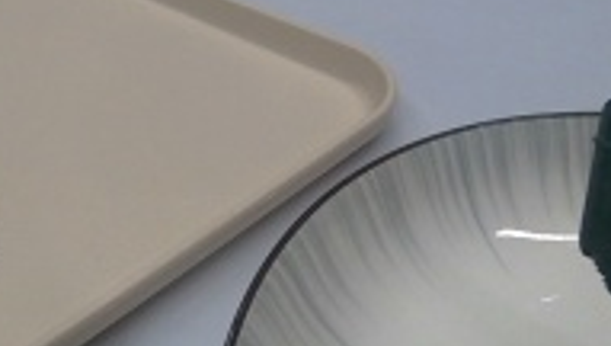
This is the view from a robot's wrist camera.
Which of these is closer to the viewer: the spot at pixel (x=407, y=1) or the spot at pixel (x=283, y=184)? The spot at pixel (x=283, y=184)
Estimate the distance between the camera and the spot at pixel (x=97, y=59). 262 millimetres
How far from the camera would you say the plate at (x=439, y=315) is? 164 millimetres
